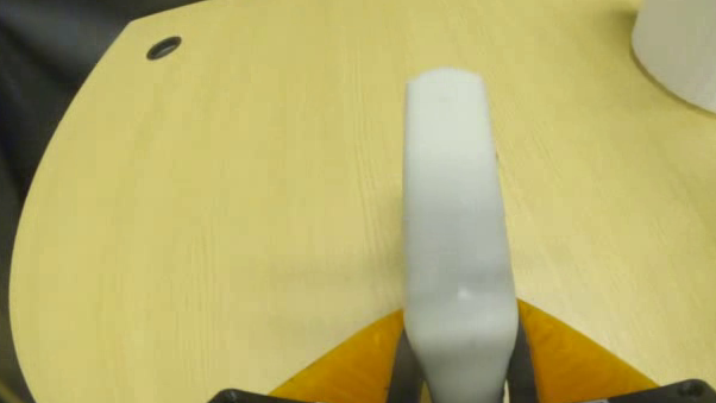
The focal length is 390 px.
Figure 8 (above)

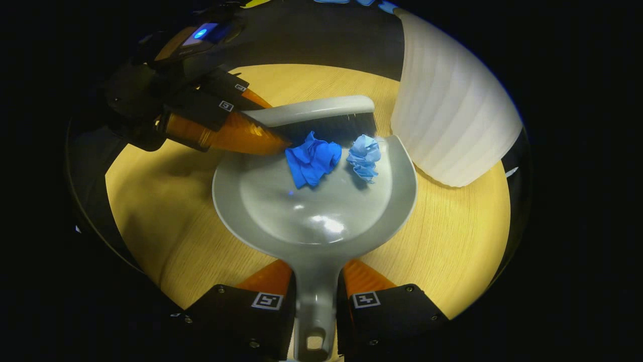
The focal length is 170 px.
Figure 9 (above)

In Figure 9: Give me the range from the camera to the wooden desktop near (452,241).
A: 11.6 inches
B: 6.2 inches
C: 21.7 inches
B
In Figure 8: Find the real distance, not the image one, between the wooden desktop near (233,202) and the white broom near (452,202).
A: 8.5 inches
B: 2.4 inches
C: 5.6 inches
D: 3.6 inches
A
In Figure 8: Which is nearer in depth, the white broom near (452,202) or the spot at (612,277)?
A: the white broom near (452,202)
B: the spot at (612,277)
A
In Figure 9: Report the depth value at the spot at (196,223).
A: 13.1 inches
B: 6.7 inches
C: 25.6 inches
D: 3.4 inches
B
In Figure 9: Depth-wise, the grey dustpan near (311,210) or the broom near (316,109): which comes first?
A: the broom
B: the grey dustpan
A
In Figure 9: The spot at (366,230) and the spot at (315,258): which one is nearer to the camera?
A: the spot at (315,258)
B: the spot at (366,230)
A
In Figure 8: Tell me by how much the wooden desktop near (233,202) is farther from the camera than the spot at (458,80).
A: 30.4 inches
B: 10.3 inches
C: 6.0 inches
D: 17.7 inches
C
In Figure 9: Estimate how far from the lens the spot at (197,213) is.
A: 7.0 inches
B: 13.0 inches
A
